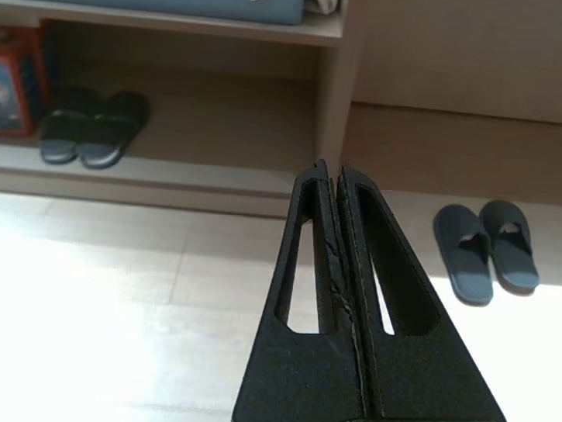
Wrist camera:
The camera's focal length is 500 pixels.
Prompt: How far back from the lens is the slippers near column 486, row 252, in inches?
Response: 41.7 inches

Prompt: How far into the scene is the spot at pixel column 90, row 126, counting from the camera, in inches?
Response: 44.3 inches

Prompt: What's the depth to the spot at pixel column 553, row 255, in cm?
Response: 108.9 centimeters

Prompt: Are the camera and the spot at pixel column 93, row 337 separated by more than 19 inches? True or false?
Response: true

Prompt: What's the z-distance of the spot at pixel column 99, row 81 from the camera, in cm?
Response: 131.6 centimeters

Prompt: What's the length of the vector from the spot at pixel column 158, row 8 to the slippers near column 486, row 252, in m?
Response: 0.804 meters

